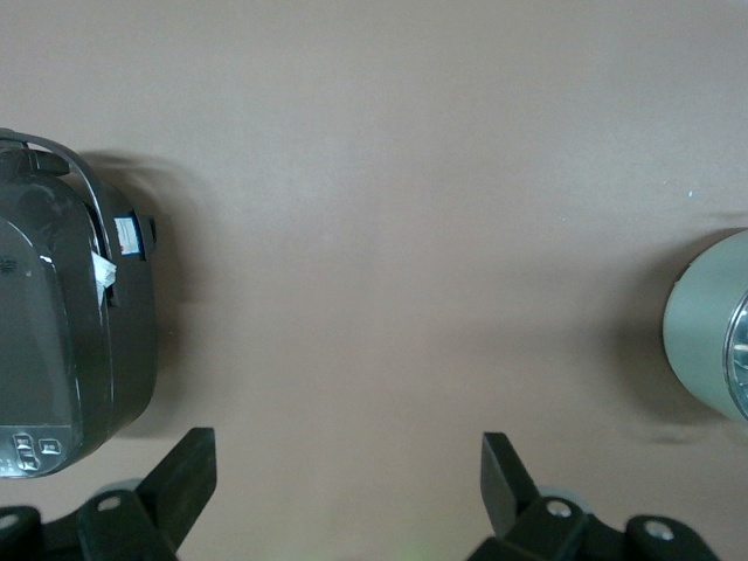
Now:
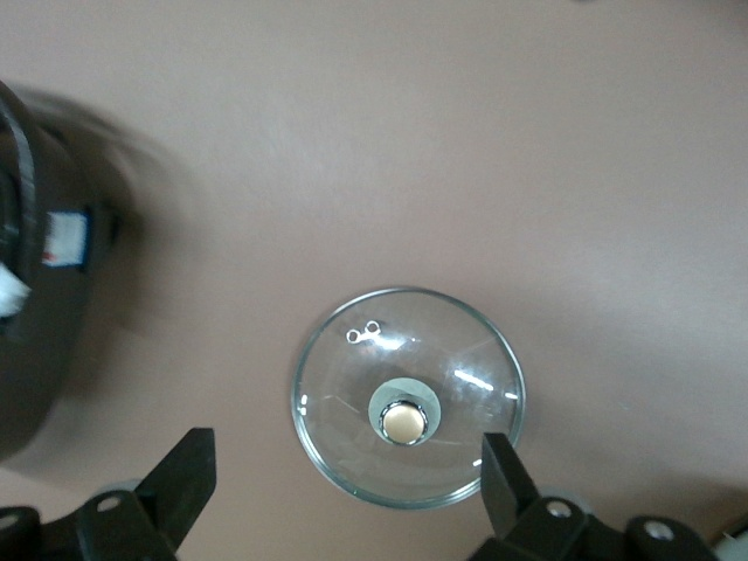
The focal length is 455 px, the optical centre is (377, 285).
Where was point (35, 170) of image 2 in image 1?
[95, 188]
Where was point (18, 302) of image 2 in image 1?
[111, 275]
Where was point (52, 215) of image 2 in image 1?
[114, 220]
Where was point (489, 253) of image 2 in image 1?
[420, 146]
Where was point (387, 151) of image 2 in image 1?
[321, 102]
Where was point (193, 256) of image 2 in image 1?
[214, 230]
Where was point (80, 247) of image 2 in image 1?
[137, 241]
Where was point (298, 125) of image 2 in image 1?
[253, 108]
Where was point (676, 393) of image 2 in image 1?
[595, 198]
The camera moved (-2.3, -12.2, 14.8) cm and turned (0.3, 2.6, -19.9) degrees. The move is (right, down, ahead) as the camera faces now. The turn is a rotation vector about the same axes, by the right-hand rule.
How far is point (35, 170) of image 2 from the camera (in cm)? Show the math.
Match in image 1: (95, 188)
Lens distortion: small
Without the rotation = (95, 188) rotated by (-0.3, -2.6, 19.9) degrees = (118, 92)
Shift in x = 118 - 35 = 83 px
Pixels from centre = 118 - 377 = -259 px
Depth = (focal length * move right - pixels from centre * move ahead) / shift = (455 * (-2.3) - (-259) * 14.8) / 83 = (-1046.5 - (-3833.2)) / 83 = 2786.7 / 83 = 33.6 cm
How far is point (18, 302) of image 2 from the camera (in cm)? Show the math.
Match in image 1: (111, 275)
Lens distortion: small
Without the rotation = (111, 275) rotated by (-0.3, -2.6, 19.9) degrees = (103, 181)
Shift in y = 181 - 302 = -121 px
Pixels from centre = 181 - 285 = -104 px
Depth = (focal length * move down - pixels from centre * move ahead) / shift = (455 * (-12.2) - (-104) * 14.8) / (-121) = (-5551 - (-1539.2)) / (-121) = -4011.8 / (-121) = 33.2 cm
